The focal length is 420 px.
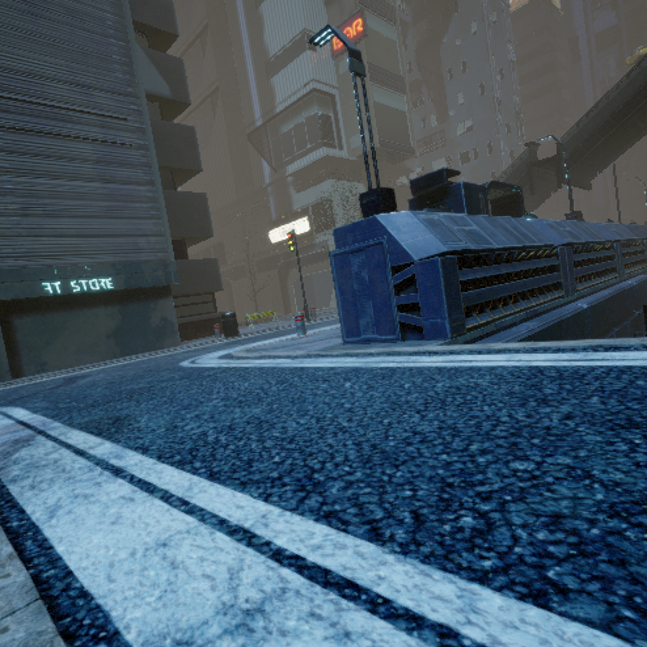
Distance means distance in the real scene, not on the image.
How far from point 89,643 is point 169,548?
416 mm

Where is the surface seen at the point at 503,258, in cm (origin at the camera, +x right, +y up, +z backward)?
(321, 115, -778)

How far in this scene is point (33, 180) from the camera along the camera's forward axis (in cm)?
1152

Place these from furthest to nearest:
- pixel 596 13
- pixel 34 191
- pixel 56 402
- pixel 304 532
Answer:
1. pixel 596 13
2. pixel 34 191
3. pixel 56 402
4. pixel 304 532

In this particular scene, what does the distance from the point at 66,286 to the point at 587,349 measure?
12796 mm

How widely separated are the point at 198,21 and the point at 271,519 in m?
52.2

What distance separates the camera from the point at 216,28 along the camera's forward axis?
4004 cm

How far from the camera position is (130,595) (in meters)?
1.33

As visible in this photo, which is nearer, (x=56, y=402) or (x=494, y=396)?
(x=494, y=396)

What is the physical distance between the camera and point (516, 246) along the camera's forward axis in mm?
8333

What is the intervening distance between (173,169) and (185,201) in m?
1.46

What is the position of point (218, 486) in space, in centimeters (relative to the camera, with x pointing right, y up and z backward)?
(-53, -82, -205)

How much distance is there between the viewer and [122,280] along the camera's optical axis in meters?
13.1

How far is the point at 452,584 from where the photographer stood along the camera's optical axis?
3.85 feet

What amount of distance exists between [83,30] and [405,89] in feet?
101

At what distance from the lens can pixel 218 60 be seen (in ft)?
133

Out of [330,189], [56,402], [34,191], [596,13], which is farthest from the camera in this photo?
[596,13]

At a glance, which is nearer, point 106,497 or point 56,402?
point 106,497

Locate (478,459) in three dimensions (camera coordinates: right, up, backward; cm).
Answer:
(71, -63, -197)

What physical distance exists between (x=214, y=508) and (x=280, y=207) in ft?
124

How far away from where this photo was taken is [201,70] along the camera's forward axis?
43.7 meters

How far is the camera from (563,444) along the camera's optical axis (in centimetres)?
200

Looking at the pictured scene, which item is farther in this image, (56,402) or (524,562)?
(56,402)
